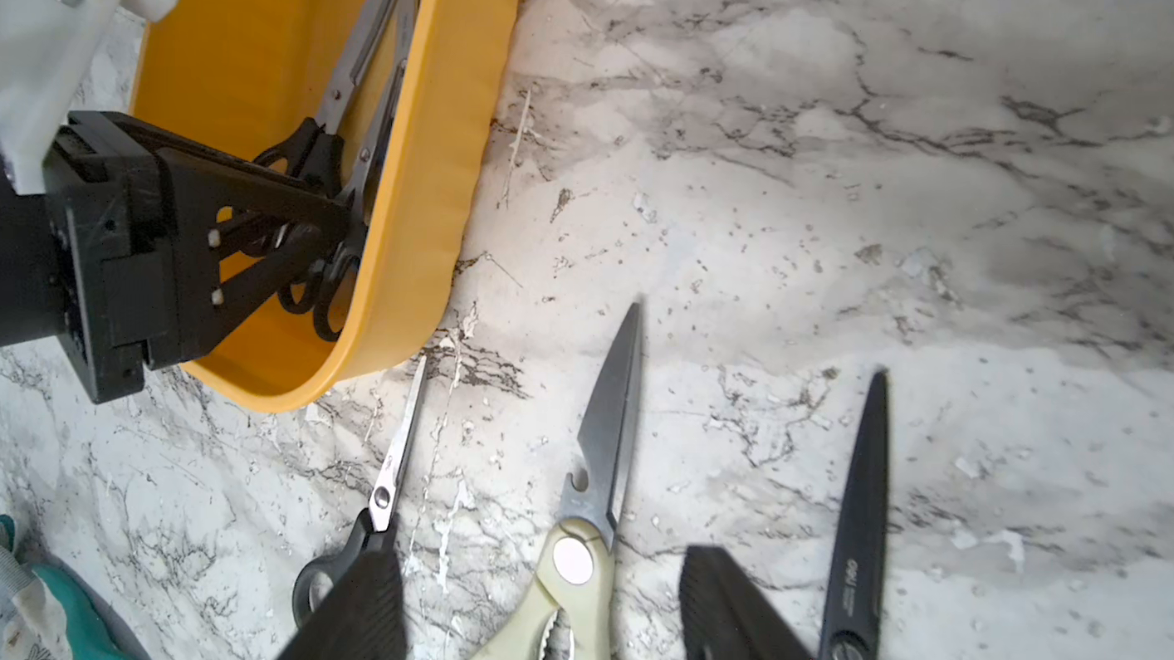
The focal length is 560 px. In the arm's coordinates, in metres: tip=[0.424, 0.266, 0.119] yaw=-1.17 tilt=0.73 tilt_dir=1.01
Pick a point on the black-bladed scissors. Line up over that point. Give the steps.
Black-bladed scissors: at (373, 533)
Where the gripper would land: (674, 461)
Gap right in the image ≈ -0.136 m
Gap up in the image ≈ -0.042 m
Image right, in the arm's axes = (cos(yaw), sin(yaw)) = (cos(-1.17), sin(-1.17)) = (0.390, -0.921)
Image up, in the arm's axes = (-sin(yaw), cos(yaw)) = (0.921, 0.390)
Move = gap right × image right + gap up × image up = -0.136 × (0.390, -0.921) + (-0.042) × (0.921, 0.390) = (-0.092, 0.109) m
Target = tip + move = (0.424, 0.266) + (-0.092, 0.109) = (0.332, 0.375) m
Length of the move = √((-0.092)² + 0.109²) = 0.143 m
Lined up before moving (within 0.02 m)? 0.143 ≥ 0.02, so no
